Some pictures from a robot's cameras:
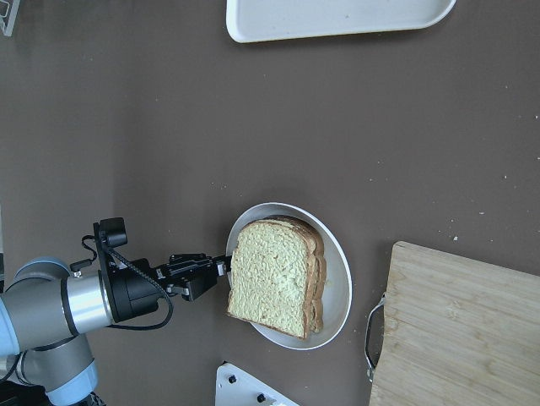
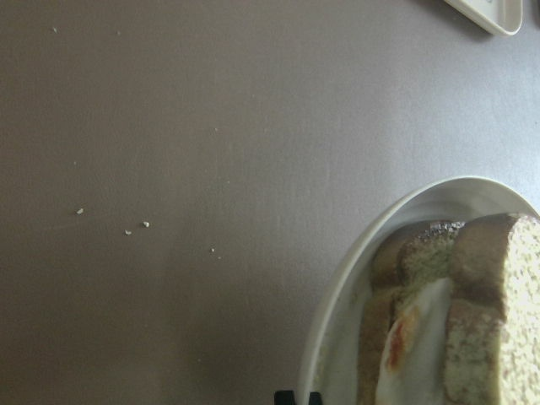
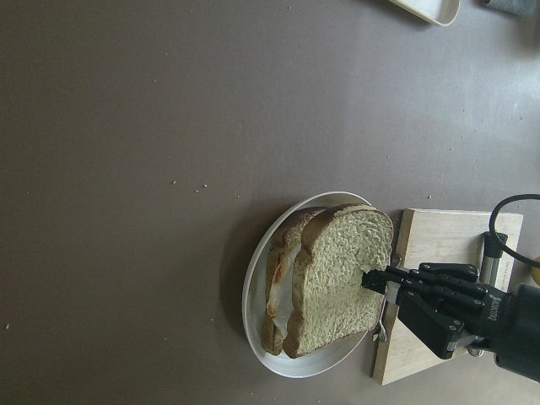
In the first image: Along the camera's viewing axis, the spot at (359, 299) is 47.8 cm out.
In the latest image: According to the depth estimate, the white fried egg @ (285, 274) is 36.7 cm from the camera.
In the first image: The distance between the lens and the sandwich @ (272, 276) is 50.1 cm.
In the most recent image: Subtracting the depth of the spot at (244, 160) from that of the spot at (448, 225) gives 19.1 cm.
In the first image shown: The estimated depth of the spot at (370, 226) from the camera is 45.8 cm.
